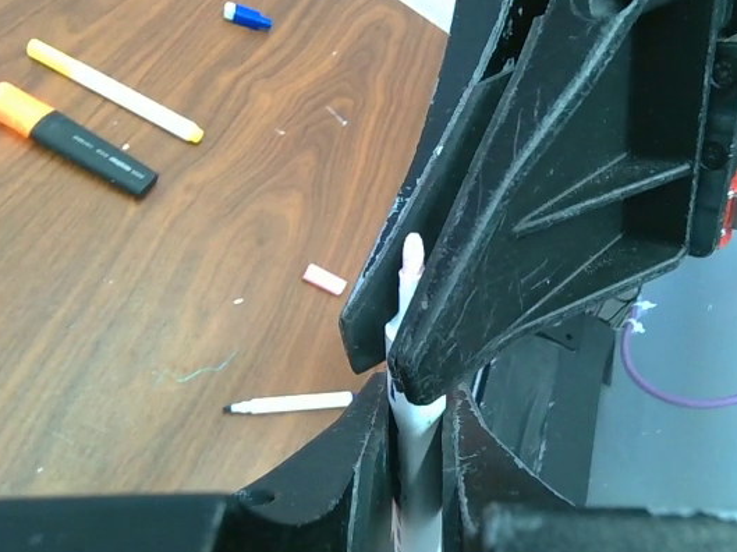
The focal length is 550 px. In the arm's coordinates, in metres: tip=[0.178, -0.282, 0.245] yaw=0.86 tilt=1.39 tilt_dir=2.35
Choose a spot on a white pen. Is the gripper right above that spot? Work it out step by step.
White pen: pixel (418, 492)
Spot straight below the gripper: (420, 388)
Offset right in the image: about -0.003 m
Offset up in the image: about -0.029 m
Image right, in the arm's axes = (cos(yaw), sin(yaw)) = (cos(0.86), sin(0.86)) = (0.652, 0.758)
Image up, in the arm's axes = (-sin(yaw), cos(yaw)) = (-0.758, 0.652)
Move = offset right * image right + offset up * image up = -0.003 * (0.652, 0.758) + (-0.029) * (-0.758, 0.652) = (0.020, -0.021) m
Target = tip + move = (0.178, -0.282) + (0.020, -0.021) = (0.198, -0.303) m
Distance to move = sqrt(0.020^2 + (-0.021)^2) = 0.029 m
Lined up (within 0.02 m)? 0.029 >= 0.02, so no
